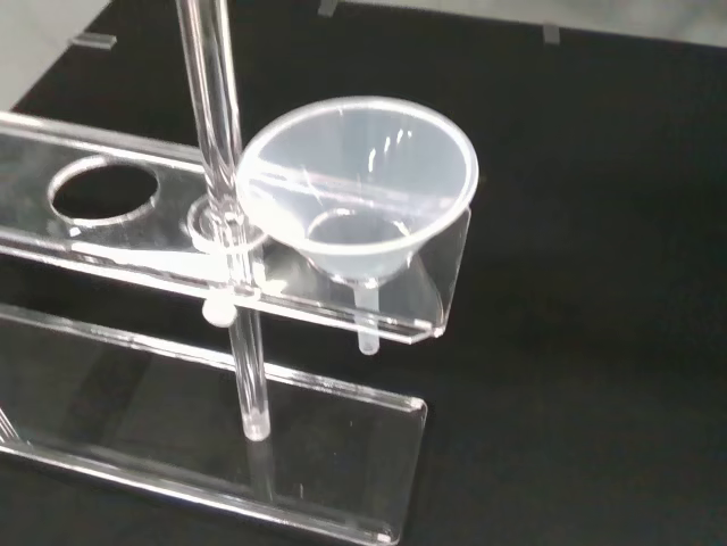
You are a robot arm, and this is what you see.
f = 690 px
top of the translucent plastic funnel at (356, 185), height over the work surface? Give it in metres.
0.228 meters
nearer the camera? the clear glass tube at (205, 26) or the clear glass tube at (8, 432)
The clear glass tube at (205, 26)
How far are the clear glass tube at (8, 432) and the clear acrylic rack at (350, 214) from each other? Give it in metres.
0.274 meters
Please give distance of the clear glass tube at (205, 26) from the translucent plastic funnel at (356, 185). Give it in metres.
0.089 meters
